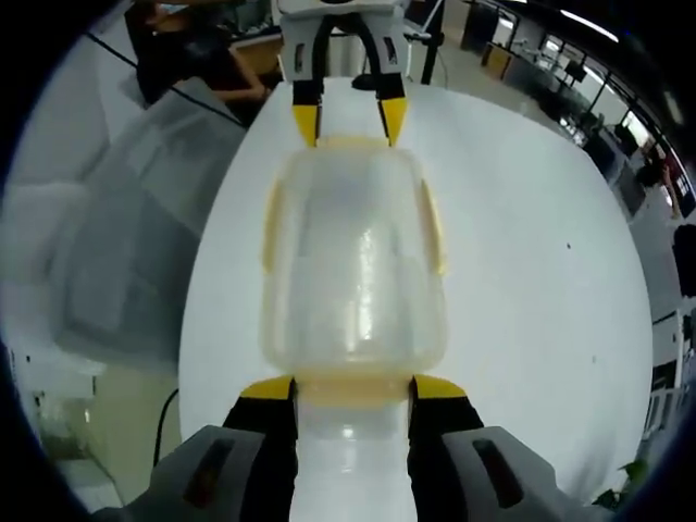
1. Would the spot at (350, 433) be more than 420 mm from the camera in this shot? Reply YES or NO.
NO
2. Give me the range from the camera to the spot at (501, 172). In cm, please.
about 32.7 cm
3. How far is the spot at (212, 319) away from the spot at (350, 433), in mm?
about 189 mm
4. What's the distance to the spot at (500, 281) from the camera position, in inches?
about 9.7 in
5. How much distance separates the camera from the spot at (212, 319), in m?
about 0.219 m
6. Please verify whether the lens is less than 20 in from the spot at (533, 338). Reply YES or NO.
YES
